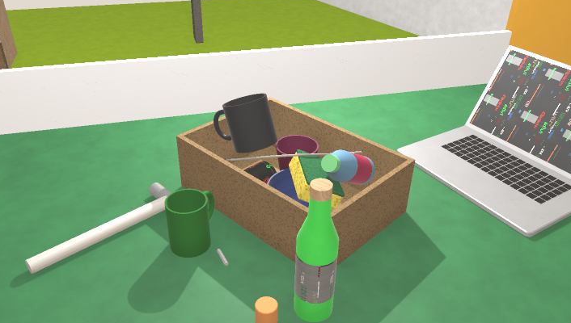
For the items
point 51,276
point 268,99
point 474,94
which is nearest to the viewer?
point 51,276

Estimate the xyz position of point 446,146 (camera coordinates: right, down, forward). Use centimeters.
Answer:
(37.7, -3.5, 119.8)

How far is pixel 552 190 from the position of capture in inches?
41.50

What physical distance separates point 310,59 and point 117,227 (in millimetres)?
736

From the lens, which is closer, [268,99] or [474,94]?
[268,99]

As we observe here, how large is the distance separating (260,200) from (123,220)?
25.9 centimetres

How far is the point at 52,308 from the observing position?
2.551 feet

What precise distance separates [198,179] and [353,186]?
321 mm

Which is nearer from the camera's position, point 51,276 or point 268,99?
point 51,276

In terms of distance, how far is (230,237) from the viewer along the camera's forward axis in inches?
36.45

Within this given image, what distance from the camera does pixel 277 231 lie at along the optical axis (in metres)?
0.877

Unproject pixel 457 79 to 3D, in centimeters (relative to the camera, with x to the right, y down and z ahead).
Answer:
(53.3, -25.4, 157.9)

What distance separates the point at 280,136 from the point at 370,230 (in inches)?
14.02

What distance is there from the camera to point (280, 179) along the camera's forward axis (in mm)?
1004

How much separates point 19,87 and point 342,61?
33.10 inches

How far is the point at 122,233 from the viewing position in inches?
36.60

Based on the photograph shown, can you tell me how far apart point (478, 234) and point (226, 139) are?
1.716ft

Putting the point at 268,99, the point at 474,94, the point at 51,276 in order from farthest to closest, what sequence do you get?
the point at 474,94 > the point at 268,99 > the point at 51,276

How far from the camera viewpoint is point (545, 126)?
3.761 feet

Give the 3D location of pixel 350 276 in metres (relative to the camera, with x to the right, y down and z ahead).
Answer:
(0.108, 0.192, 0.848)

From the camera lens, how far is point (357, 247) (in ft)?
2.962

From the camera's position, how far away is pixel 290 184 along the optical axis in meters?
1.019
